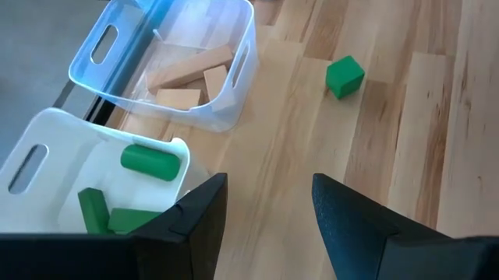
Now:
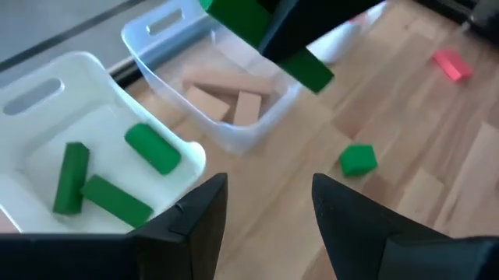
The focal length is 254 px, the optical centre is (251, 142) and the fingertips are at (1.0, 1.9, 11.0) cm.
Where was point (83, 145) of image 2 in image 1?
[92, 188]
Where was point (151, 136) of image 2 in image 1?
[143, 152]
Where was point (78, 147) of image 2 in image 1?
[88, 192]
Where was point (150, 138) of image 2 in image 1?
[142, 154]
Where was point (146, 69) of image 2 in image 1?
[113, 97]
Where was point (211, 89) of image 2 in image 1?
[177, 83]
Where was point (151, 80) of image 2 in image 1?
[123, 104]
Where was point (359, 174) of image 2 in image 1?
[353, 90]
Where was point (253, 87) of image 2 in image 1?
[214, 60]
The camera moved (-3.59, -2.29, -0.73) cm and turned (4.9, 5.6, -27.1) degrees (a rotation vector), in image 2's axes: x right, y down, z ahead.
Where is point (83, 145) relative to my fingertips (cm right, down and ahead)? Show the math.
In image 1: (92, 188)
Lens distortion: small
Without the rotation = (92, 188) rotated by (-4.9, -5.6, 27.1) degrees = (45, 124)
Parallax in x = 45 - 83 = -38 px
Pixels from centre = 45 - 251 = -206 px
Depth = (focal length * move right - pixels from centre * move ahead) / parallax = (254 * (-3.59) - (-206) * (-0.73)) / (-38) = (-911.86 - 150.38) / (-38) = -1062.24 / (-38) = 28.0 cm
Right of the camera ≈ -18.8 cm
Down from the camera ≈ 0.3 cm
From the fingertips = (right, down, depth) - fingertips = (-18.8, 0.3, 28.0) - (1.0, 1.9, 11.0) = (-19.8, -1.6, 17.0) cm
Would closing now pinch that exact spot? no
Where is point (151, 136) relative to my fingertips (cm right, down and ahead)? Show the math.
In image 1: (143, 152)
Lens distortion: small
Without the rotation = (143, 152) rotated by (-4.9, -5.6, 27.1) degrees = (116, 115)
Parallax in x = 116 - 151 = -35 px
Pixels from centre = 116 - 251 = -135 px
Depth = (focal length * move right - pixels from centre * move ahead) / parallax = (254 * (-3.59) - (-135) * (-0.73)) / (-35) = (-911.86 - 98.55) / (-35) = -1010.41 / (-35) = 28.9 cm
Right of the camera = (x - centre x) * depth / focal length = (151 - 251) * 28.9 / 254 = -11.4 cm
Down from the camera = (y - centre y) * depth / focal length = (136 - 142) * 28.9 / 254 = -0.7 cm
From the fingertips = (right, down, depth) - fingertips = (-11.4, -0.7, 28.9) - (1.0, 1.9, 11.0) = (-12.4, -2.6, 17.9) cm
Would closing now pinch that exact spot? no
